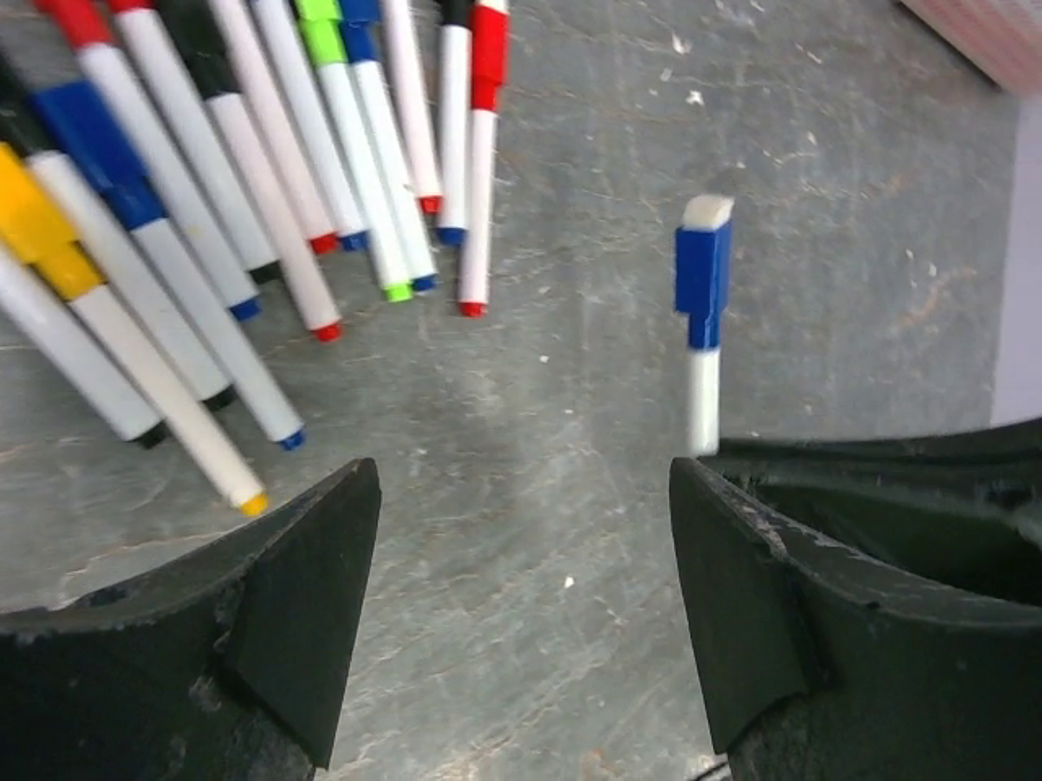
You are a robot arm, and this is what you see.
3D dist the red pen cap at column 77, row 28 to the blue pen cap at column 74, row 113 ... 0.02 meters
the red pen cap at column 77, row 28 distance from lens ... 0.15 meters
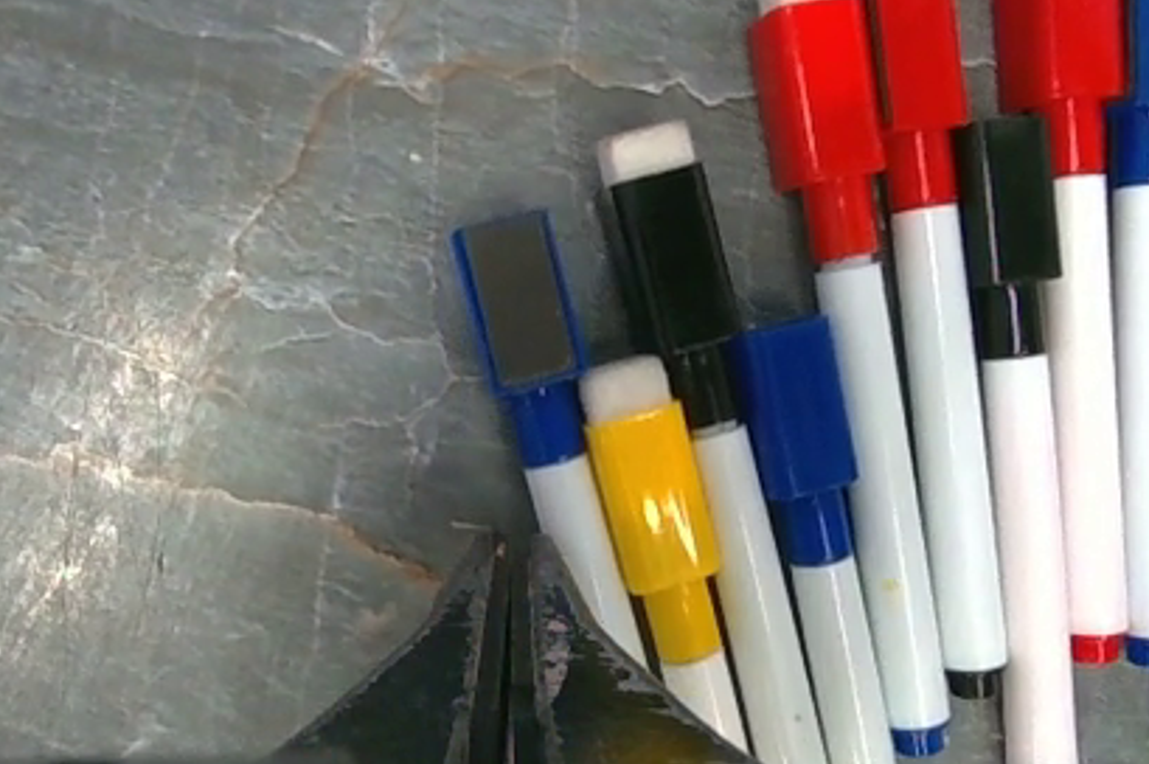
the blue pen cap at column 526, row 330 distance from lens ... 0.14 meters
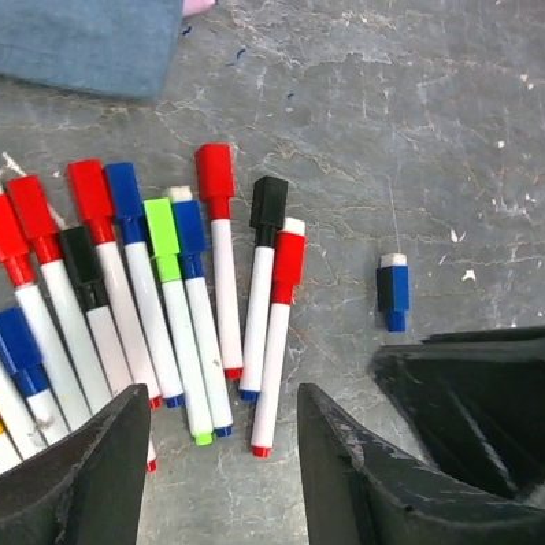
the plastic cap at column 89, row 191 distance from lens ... 0.21 meters
